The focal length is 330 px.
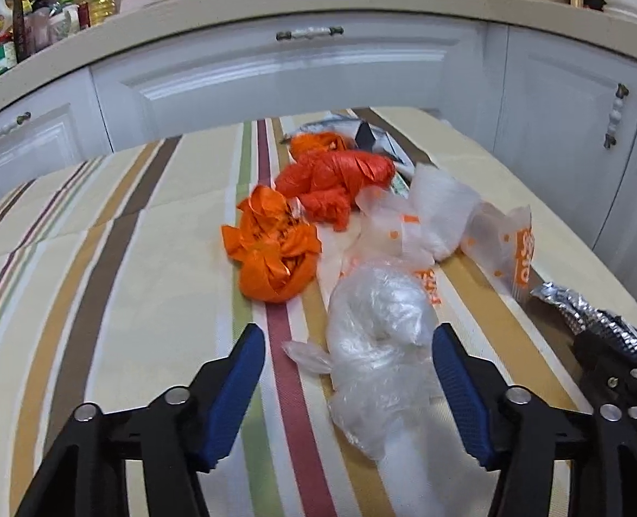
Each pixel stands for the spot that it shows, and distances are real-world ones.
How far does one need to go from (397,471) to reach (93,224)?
33.3 centimetres

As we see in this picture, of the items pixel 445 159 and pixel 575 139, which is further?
pixel 575 139

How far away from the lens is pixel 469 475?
0.10 metres

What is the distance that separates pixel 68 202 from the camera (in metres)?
0.33

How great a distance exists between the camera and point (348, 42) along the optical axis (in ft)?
1.70

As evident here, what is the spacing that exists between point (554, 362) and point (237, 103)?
583 mm

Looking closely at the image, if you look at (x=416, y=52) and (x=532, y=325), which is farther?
(x=416, y=52)

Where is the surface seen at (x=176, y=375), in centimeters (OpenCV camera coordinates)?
(-7.5, 6.1, 15.7)

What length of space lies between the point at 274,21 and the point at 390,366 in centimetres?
55.9

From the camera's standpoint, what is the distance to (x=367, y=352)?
132mm

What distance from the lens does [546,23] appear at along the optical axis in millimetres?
384

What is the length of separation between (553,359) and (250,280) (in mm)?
165

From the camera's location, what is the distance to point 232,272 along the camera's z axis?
0.21 m

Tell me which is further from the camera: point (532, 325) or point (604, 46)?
point (604, 46)

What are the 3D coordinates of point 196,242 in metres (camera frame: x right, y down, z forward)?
(-0.093, -0.012, 0.241)

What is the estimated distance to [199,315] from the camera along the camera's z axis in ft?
0.61

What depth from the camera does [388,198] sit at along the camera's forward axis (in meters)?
0.19
